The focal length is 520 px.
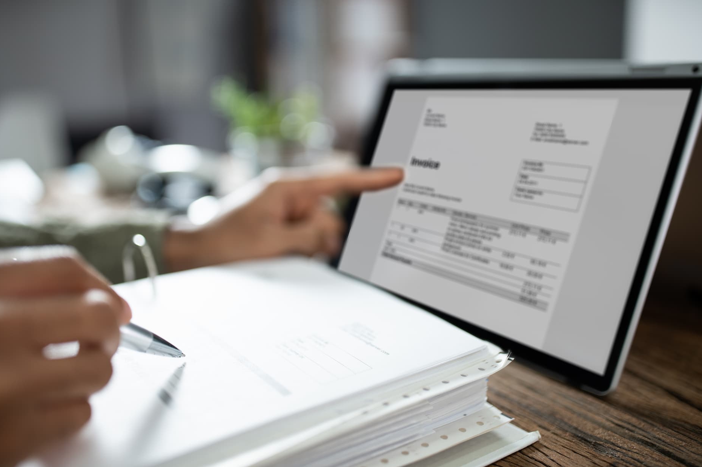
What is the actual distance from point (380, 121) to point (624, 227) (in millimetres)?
319

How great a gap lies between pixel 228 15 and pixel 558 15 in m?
2.81

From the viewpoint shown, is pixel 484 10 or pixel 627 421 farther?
pixel 484 10

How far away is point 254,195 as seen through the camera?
0.75 meters

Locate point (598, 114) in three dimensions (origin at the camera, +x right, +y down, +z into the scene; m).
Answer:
(0.21, -0.10, 0.43)

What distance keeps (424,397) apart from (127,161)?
1.39m

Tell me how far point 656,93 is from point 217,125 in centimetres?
476

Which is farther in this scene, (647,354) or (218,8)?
(218,8)

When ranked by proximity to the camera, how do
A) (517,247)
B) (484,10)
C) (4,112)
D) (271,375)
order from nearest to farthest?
(271,375), (517,247), (4,112), (484,10)

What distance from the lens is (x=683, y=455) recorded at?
1.13ft

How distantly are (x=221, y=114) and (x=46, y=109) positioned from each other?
1.63 metres

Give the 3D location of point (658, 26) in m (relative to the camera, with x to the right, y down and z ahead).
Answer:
(1.62, -1.09, 2.72)

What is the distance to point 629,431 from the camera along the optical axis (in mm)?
371

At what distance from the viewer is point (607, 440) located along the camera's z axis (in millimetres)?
360

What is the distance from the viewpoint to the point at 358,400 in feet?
1.04

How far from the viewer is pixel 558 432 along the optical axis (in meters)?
0.37

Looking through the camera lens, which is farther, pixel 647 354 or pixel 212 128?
pixel 212 128

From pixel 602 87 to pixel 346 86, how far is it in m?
4.48

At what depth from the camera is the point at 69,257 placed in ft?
1.04

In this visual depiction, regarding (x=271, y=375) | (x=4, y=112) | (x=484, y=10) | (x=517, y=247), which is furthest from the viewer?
(x=484, y=10)

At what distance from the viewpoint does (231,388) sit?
0.33 m

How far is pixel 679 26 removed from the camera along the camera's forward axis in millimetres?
2492

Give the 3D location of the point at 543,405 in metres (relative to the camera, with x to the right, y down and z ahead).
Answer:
(0.15, 0.14, 0.41)
